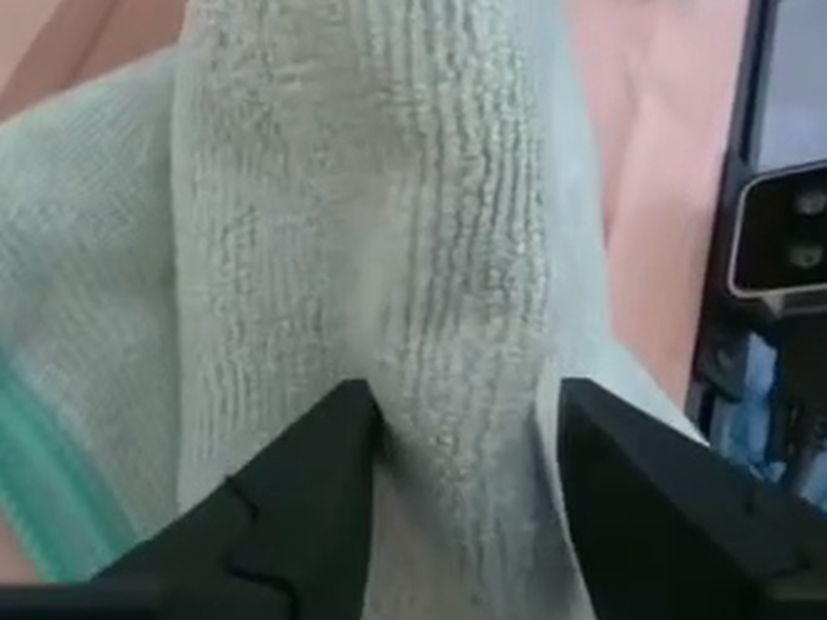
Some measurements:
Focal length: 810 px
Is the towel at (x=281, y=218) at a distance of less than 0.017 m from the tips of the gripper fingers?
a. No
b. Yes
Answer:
a
